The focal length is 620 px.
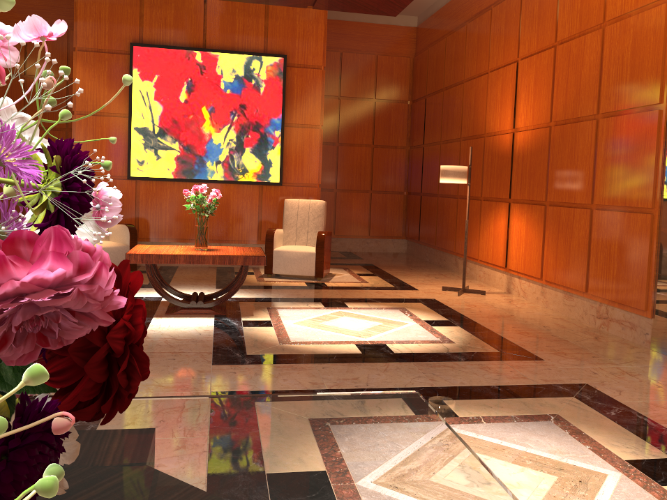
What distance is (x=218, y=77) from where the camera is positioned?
7.99 meters

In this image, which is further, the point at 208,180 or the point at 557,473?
the point at 208,180

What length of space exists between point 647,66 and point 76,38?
6.54m

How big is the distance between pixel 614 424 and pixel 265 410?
2.65 meters

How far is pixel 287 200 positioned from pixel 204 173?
1159 millimetres

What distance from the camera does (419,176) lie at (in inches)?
405

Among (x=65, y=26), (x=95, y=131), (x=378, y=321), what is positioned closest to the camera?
(x=65, y=26)

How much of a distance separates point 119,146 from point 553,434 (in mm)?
6588

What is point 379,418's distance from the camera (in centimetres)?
117

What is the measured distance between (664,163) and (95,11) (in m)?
6.72

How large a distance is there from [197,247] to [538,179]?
3.55m

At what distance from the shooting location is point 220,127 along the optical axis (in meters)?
8.07

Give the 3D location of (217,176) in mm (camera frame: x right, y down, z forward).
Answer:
(-1533, -977, 8127)

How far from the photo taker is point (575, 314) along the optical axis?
5834 millimetres

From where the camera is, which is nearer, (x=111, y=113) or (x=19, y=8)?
(x=111, y=113)

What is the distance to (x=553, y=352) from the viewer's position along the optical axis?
4604 millimetres

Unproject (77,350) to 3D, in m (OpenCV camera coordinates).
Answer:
(-0.16, 0.06, 0.38)

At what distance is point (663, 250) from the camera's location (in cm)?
467

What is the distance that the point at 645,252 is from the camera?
189 inches

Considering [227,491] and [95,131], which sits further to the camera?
[95,131]

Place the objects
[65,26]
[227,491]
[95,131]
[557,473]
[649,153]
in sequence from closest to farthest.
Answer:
1. [65,26]
2. [227,491]
3. [557,473]
4. [649,153]
5. [95,131]

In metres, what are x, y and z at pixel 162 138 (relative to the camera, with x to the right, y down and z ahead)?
(-2.22, -1.45, 7.95)

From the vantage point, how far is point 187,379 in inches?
144
